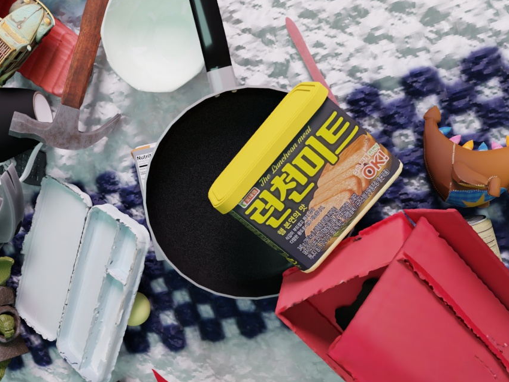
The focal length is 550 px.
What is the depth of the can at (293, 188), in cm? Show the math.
Endpoints: (327, 89), (219, 212)
Physical size ~ 14.1 cm
Size in the image = sqrt((327 - 219)**2 + (212 - 89)**2) = 164 px
Depth = focal length * physical size / size in the image = 550 * 14.1 / 164 = 47.3 cm
